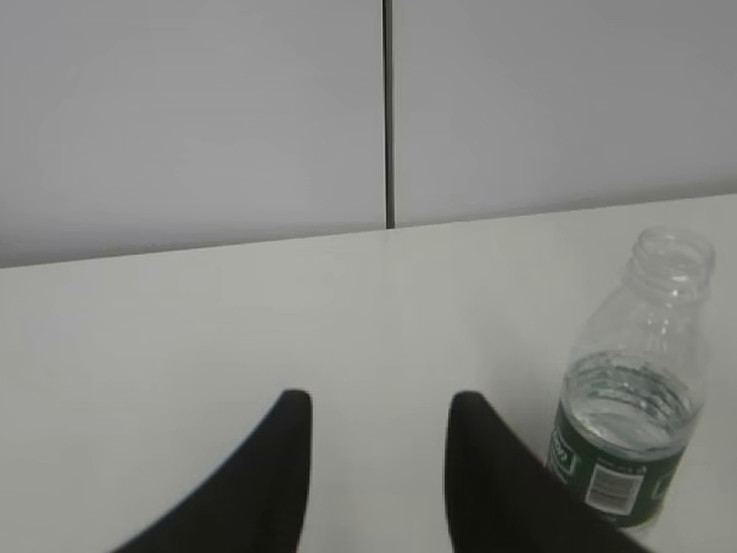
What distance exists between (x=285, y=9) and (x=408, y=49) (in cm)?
10.3

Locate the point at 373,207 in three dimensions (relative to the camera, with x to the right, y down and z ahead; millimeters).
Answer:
(5, -67, 580)

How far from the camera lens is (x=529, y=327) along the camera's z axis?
0.46m

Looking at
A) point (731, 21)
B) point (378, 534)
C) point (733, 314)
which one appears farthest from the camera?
point (731, 21)

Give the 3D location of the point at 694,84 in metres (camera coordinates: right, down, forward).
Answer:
(0.306, -0.180, 0.560)

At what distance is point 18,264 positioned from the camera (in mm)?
568

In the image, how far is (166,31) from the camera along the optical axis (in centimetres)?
45.8

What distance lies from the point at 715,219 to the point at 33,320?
0.62m

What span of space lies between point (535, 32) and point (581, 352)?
0.33 meters

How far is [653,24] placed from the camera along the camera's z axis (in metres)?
0.52

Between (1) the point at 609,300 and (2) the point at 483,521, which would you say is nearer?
(2) the point at 483,521

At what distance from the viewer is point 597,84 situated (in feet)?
1.78

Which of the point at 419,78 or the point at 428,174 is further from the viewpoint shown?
the point at 428,174

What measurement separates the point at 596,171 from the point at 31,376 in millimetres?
528

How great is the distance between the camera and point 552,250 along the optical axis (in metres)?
0.55

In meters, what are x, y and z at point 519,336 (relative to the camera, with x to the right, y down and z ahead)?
(0.114, 0.045, 0.452)

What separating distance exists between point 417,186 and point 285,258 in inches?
5.65

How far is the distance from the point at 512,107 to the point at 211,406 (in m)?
0.36

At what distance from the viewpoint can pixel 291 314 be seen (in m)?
0.48

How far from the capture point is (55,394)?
0.42m

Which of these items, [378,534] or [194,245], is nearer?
[378,534]

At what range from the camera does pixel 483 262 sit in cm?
53.4

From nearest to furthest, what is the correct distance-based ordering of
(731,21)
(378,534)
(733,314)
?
(378,534) < (733,314) < (731,21)
